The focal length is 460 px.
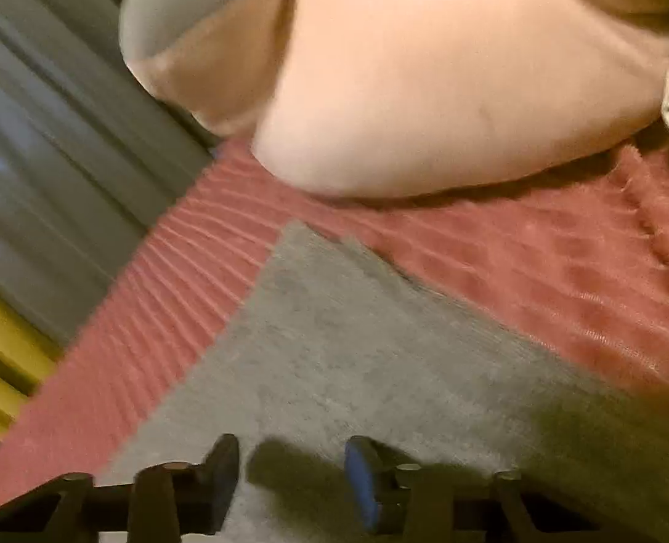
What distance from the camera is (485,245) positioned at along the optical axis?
0.628ft

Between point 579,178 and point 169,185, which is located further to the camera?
point 169,185

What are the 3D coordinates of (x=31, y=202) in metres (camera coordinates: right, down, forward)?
(-0.760, -0.203, 0.979)

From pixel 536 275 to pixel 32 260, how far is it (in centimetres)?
118.8

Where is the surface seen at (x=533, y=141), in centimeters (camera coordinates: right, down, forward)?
(8.3, -5.6, 17.5)

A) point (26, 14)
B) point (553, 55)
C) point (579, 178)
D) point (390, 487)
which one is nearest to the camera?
point (390, 487)

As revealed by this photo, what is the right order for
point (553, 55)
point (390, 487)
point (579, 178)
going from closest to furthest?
point (390, 487), point (553, 55), point (579, 178)

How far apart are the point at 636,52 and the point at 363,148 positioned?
0.132 metres

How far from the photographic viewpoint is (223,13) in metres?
0.202

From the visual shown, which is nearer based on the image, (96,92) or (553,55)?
(553,55)

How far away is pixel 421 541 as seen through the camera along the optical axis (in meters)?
0.063

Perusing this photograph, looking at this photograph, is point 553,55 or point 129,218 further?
point 129,218

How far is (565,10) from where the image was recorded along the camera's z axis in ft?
0.453

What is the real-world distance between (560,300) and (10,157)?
121.6 centimetres

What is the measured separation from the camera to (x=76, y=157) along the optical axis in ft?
3.394

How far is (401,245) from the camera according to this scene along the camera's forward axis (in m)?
0.219

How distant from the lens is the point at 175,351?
27.7 cm

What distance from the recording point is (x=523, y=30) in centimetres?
15.0

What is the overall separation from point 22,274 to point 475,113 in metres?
1.177

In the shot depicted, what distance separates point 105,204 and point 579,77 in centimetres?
118.3

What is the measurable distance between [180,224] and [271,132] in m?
0.220

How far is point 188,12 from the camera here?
0.659ft

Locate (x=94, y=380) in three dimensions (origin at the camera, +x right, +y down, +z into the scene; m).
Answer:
(-0.191, 0.083, 0.322)
